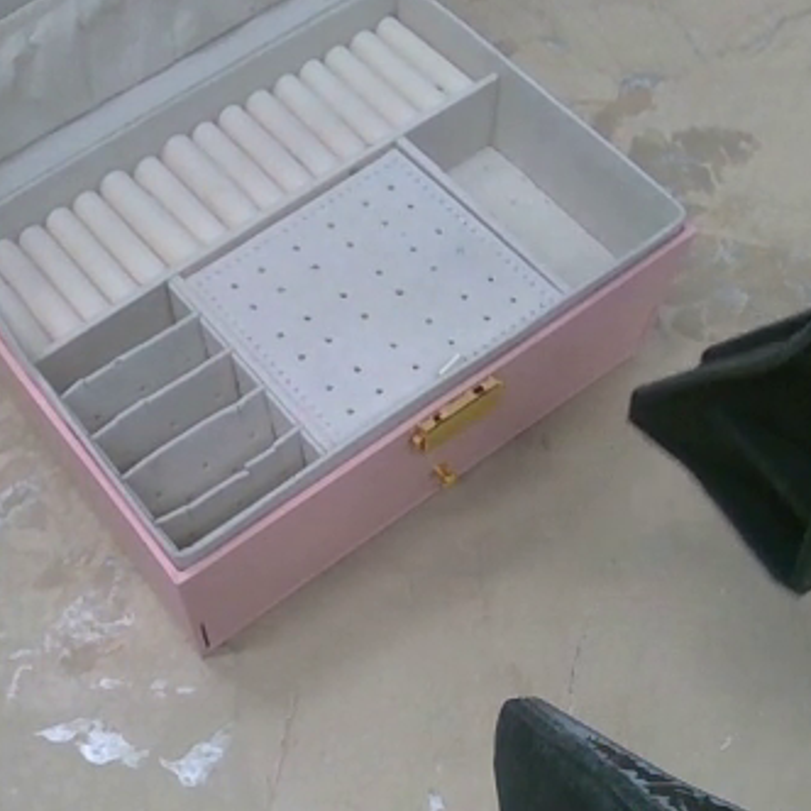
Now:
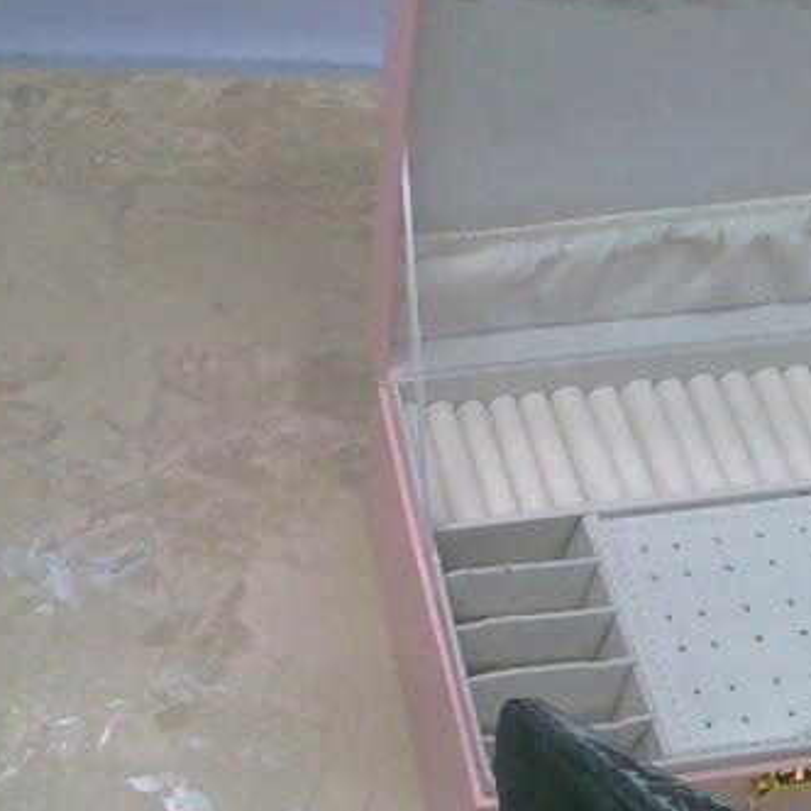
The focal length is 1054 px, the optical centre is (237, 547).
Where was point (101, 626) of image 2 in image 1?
out of view
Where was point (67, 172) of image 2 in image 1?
out of view
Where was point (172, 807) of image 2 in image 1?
[89, 753]
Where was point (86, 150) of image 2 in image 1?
out of view
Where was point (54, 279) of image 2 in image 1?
out of view
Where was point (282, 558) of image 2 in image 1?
hidden
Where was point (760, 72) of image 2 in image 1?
out of view
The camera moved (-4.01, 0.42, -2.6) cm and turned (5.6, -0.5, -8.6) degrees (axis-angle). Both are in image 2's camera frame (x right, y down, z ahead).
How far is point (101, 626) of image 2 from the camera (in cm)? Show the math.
Same point in image 1: out of view, so can't triangulate
Depth by eye ≈ 45.0 cm
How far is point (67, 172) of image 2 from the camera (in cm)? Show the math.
Same point in image 1: out of view, so can't triangulate
Depth by eye ≈ 59.1 cm
